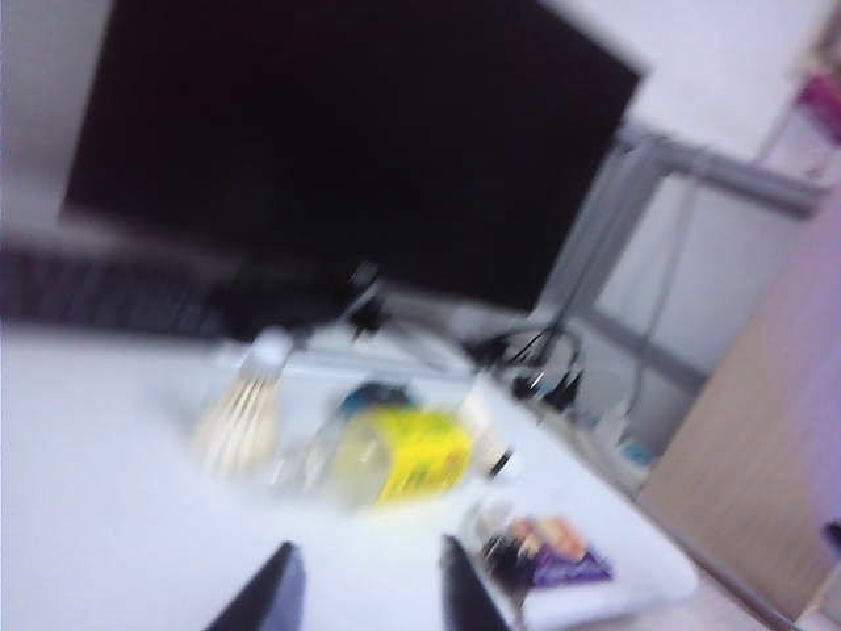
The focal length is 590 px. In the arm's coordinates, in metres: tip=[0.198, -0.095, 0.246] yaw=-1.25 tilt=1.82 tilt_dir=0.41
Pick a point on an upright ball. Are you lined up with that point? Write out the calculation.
Upright ball: at (243, 414)
Spot straight below the gripper: below the picture
Offset right in the picture ≈ -0.072 m
Offset up in the picture ≈ 0.295 m
Picture right, in the arm's axes = (cos(yaw), sin(yaw)) = (cos(-1.25), sin(-1.25)) = (0.315, -0.949)
Picture up, in the arm's axes = (-sin(yaw), cos(yaw)) = (0.949, 0.315)
Move = offset right · picture right + offset up · picture up = -0.072 · (0.315, -0.949) + 0.295 · (0.949, 0.315) = (0.257, 0.161) m
Target = tip + move = (0.198, -0.095) + (0.257, 0.161) = (0.455, 0.066) m
Distance to move = √(0.257² + 0.161²) = 0.303 m
Lined up (within 0.02 m)? 0.303 ≥ 0.02, so no
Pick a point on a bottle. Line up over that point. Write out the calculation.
Bottle: at (394, 454)
Spot straight below the gripper: below the picture
Offset right in the picture ≈ 0.033 m
Offset up in the picture ≈ 0.292 m
Picture right, in the arm's axes = (cos(yaw), sin(yaw)) = (cos(-1.25), sin(-1.25)) = (0.315, -0.949)
Picture up, in the arm's axes = (-sin(yaw), cos(yaw)) = (0.949, 0.315)
Move = offset right · picture right + offset up · picture up = 0.033 · (0.315, -0.949) + 0.292 · (0.949, 0.315) = (0.288, 0.061) m
Target = tip + move = (0.198, -0.095) + (0.288, 0.061) = (0.486, -0.034) m
Distance to move = √(0.288² + 0.061²) = 0.294 m
Lined up before moving (within 0.02 m)? 0.294 ≥ 0.02, so no
